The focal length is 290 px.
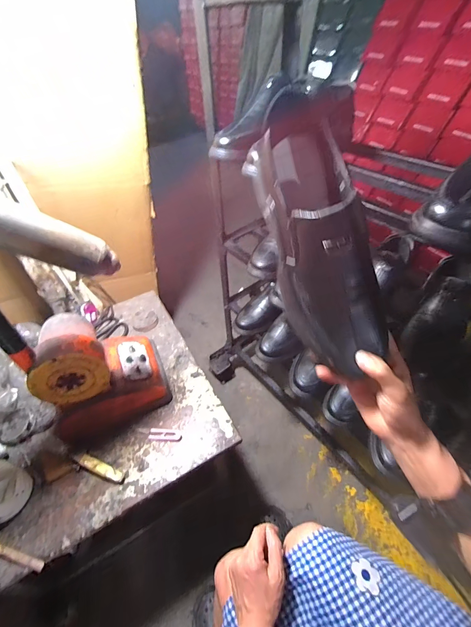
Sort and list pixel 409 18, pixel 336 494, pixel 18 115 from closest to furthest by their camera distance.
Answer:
1. pixel 18 115
2. pixel 336 494
3. pixel 409 18

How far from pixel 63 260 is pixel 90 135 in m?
0.44

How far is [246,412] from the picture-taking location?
1.06 m

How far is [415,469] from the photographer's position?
12.88 inches

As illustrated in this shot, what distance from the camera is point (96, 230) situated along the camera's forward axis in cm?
80.5

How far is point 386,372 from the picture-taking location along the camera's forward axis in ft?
1.01

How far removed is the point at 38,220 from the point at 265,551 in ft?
2.59

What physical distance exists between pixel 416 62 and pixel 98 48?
144.2cm

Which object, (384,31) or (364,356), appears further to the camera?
(384,31)

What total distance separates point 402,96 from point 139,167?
1391mm

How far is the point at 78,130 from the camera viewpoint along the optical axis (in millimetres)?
679

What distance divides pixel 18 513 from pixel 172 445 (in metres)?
0.29

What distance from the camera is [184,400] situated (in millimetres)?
685

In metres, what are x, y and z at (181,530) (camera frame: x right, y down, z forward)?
(-0.148, 0.592, 0.800)

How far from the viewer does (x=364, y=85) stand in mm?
1514

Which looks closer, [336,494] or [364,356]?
[364,356]

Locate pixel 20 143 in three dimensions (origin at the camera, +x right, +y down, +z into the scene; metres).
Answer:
(-0.458, -0.363, 0.626)

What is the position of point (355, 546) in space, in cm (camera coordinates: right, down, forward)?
(17.7, 34.4, 43.4)

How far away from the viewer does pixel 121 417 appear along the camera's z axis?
62.3 cm

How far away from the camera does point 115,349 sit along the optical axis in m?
0.69

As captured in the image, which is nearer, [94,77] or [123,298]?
[94,77]

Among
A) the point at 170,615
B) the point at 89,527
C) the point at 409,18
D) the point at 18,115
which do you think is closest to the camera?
the point at 89,527

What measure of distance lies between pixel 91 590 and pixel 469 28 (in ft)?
7.39
